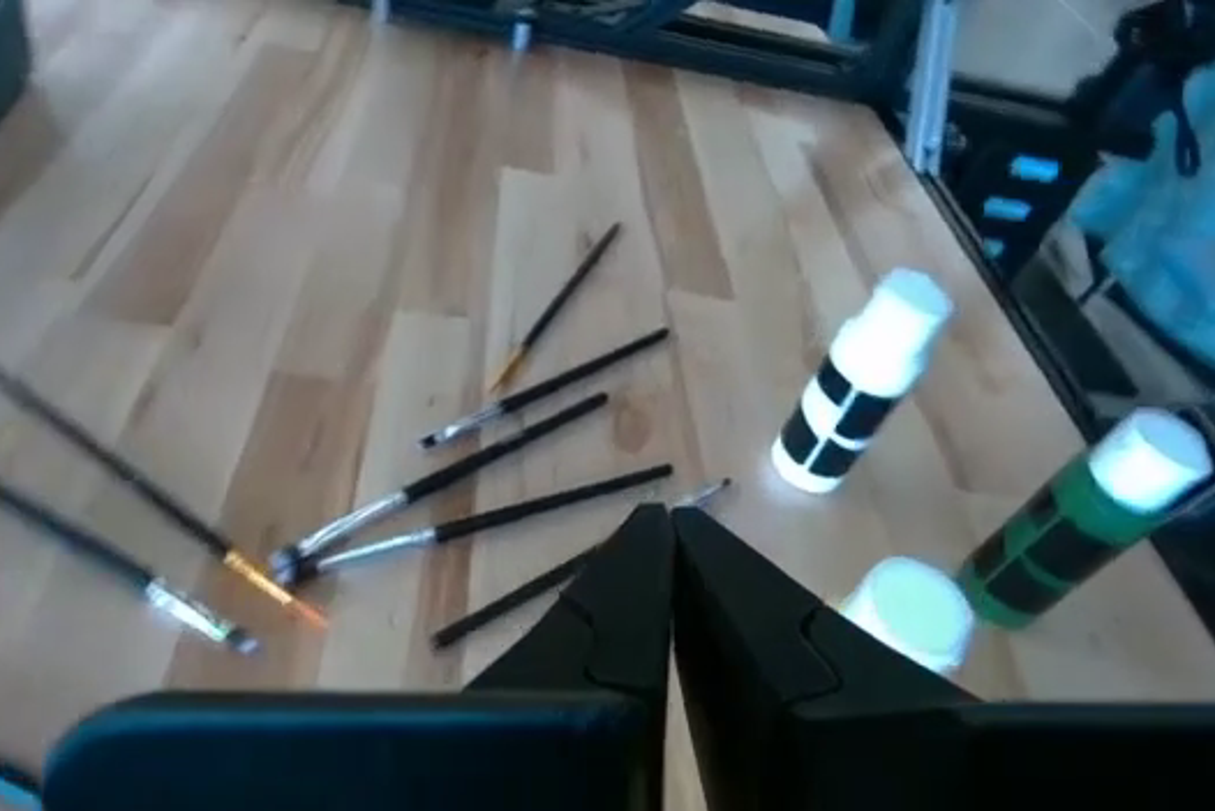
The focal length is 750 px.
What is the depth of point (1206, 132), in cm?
191.3
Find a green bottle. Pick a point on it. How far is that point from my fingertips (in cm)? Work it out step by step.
Where the fingertips would meet: pixel (670, 552), depth ≈ 11.0 cm
Green bottle: pixel (1112, 495), depth ≈ 24.6 cm
Ahead = object depth − fingertip depth = 24.6 − 11.0 = 13.6 cm
Right of the fingertips ≈ 15.9 cm
Down from the fingertips ≈ 0.5 cm
Total distance = √(ahead² + right² + down²) = √(13.6² + 15.9² + 0.5²) = 20.9 cm
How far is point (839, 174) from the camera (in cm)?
54.6
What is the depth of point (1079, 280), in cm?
220.5
